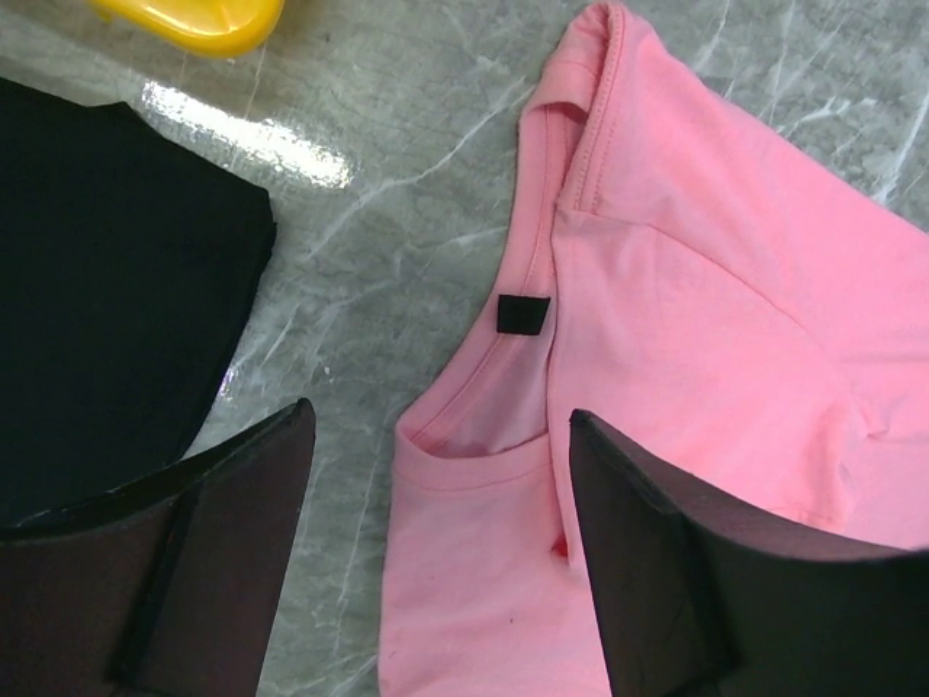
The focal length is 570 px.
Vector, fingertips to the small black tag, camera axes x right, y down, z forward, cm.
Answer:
(3.0, -3.3, 8.4)
